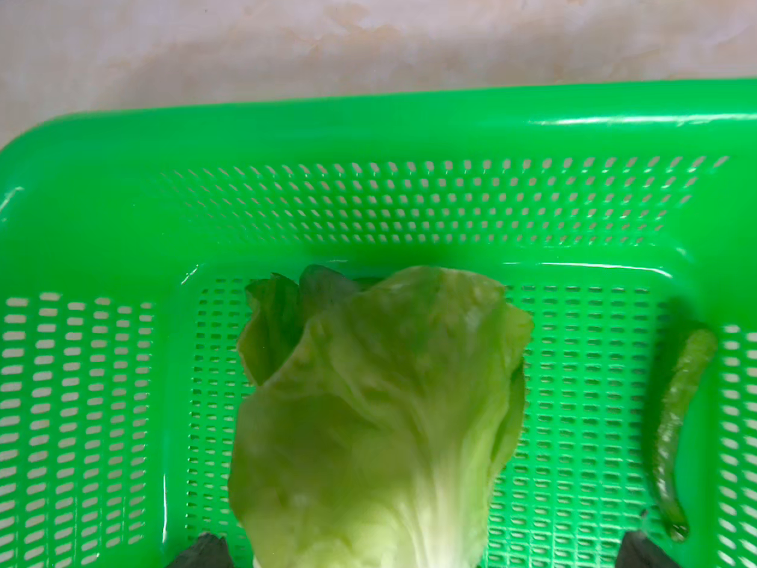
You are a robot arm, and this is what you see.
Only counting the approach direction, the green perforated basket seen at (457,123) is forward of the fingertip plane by 3.6 in.
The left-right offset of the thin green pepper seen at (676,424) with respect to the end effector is 5.1 in to the right.
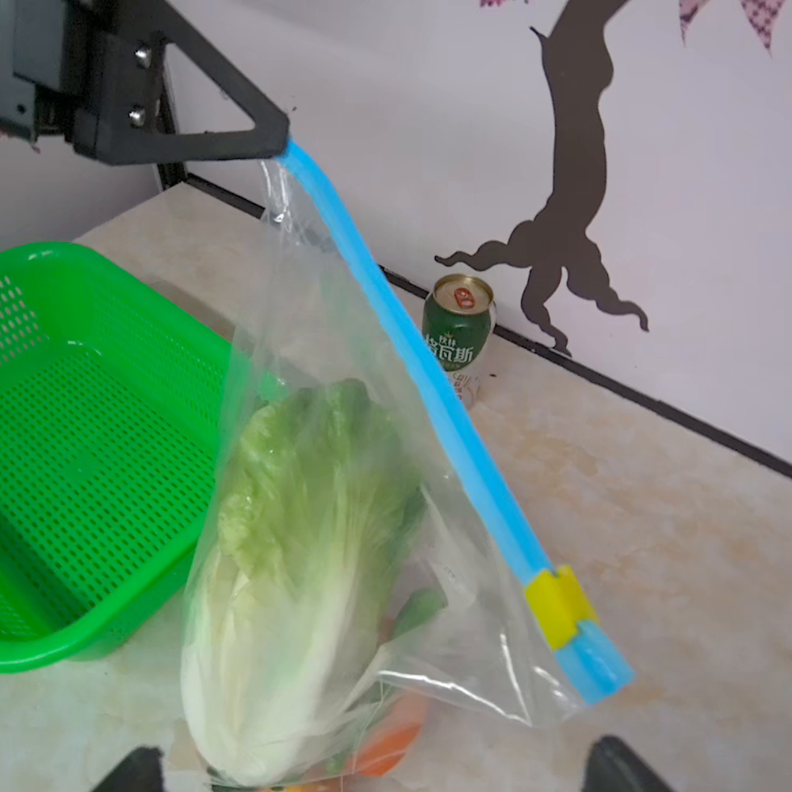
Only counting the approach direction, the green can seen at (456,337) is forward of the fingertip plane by 15.9 in.
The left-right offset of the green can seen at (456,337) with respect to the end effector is 3.0 in to the right.
